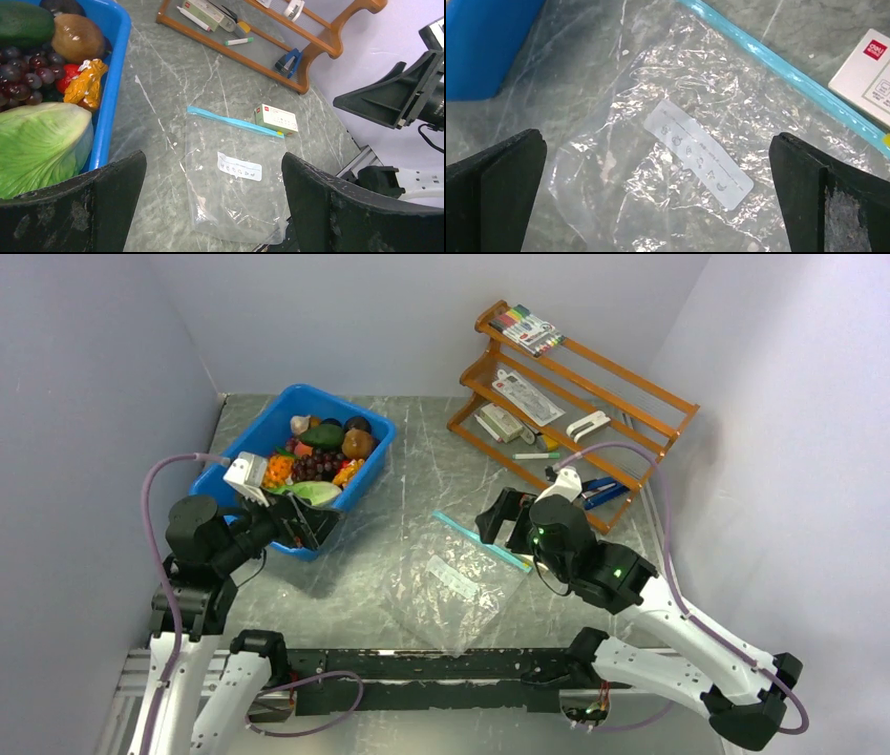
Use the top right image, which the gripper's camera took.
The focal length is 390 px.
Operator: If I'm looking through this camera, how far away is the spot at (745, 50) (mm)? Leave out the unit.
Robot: 373
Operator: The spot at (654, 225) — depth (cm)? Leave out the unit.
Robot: 40.9
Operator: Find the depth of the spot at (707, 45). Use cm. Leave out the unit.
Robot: 39.2
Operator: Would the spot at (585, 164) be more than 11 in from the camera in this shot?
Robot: yes
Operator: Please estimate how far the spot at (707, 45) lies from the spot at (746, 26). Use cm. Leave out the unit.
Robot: 4.4
